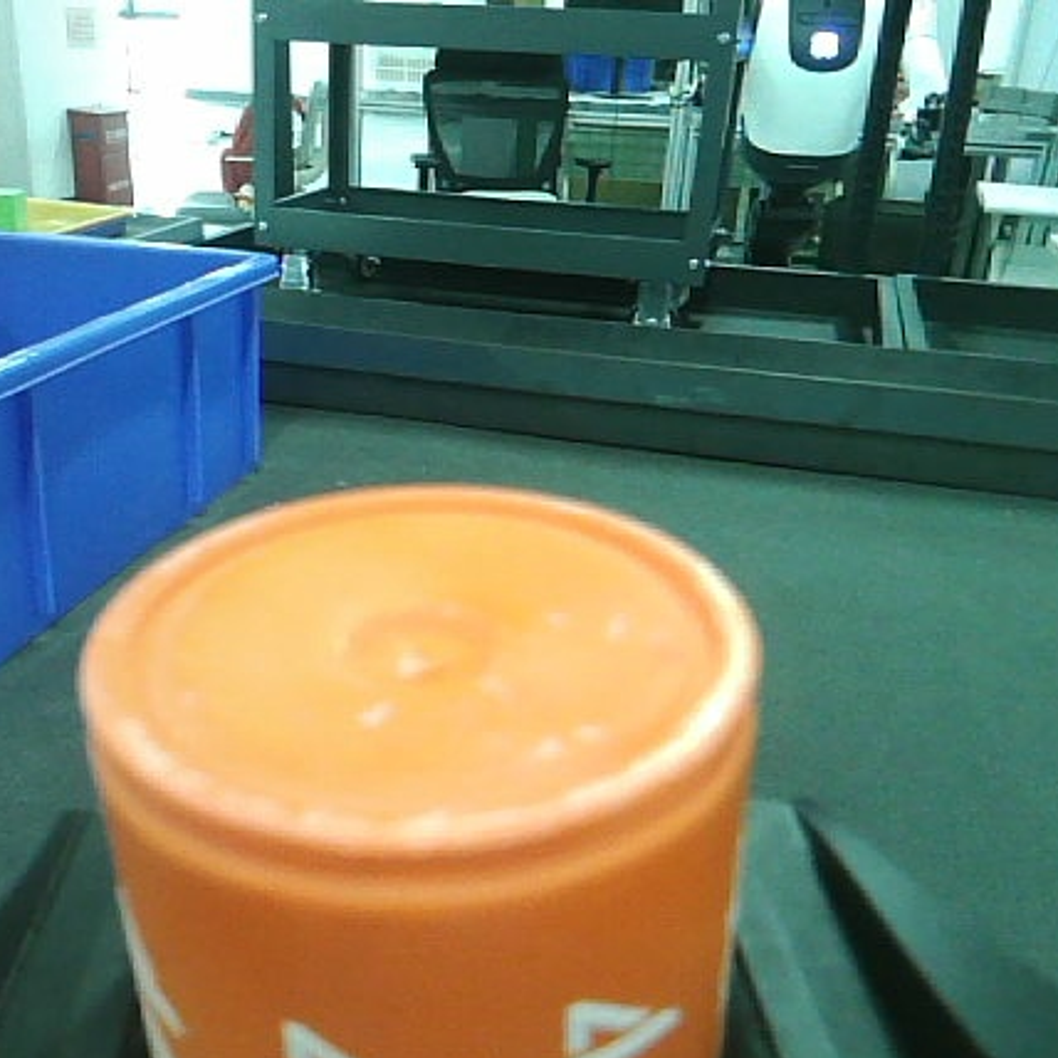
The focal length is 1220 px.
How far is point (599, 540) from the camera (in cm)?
9.3
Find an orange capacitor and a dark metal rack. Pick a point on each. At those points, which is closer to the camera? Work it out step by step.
Orange capacitor: pixel (418, 671), depth ≈ 7.9 cm
Dark metal rack: pixel (498, 236), depth ≈ 181.5 cm
Compare the depths: 7.9 < 181.5
Closer: orange capacitor
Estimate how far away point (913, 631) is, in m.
0.772
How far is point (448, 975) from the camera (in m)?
0.071
